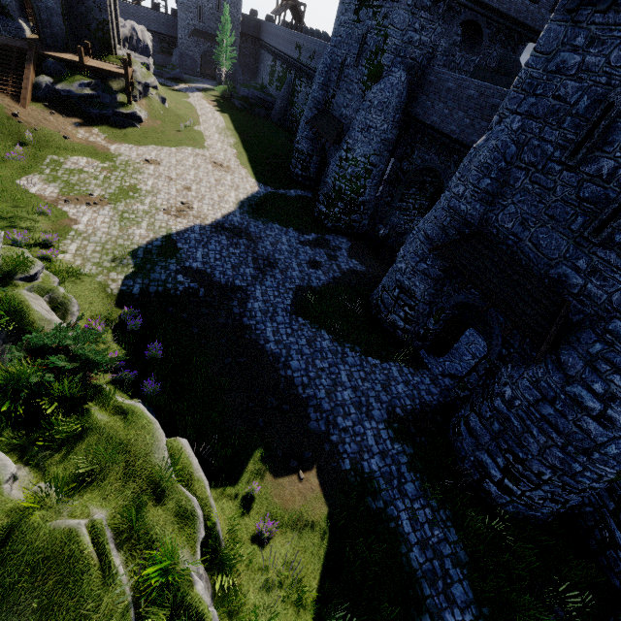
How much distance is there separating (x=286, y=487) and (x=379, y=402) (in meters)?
5.23

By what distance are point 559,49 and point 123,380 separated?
58.5 feet

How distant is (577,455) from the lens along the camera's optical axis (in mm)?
9062

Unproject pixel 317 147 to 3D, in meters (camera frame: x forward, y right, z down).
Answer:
(27.12, 0.64, -14.28)

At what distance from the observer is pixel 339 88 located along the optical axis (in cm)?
2358

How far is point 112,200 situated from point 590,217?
2240 cm

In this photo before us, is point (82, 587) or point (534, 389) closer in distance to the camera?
point (82, 587)

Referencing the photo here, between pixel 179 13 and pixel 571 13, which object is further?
pixel 179 13

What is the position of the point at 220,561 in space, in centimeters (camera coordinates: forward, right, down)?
(727, -210, 587)

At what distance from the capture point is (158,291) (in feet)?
46.6

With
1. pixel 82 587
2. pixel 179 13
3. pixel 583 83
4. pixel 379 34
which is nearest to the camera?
pixel 82 587

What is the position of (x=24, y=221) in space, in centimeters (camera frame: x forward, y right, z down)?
(1448, -1332, -414)

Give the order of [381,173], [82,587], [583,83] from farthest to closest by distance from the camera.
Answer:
[381,173] → [583,83] → [82,587]

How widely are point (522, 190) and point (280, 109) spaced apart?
42463 mm

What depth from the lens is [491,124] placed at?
1227 centimetres

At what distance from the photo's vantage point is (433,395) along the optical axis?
1415 centimetres

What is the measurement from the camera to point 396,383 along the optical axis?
14133mm

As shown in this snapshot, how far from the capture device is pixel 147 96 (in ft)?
98.8

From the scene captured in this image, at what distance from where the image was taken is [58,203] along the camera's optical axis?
16719 millimetres

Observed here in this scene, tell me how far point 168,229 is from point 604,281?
753 inches

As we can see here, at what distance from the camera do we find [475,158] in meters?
12.3

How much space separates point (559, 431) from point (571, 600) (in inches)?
179
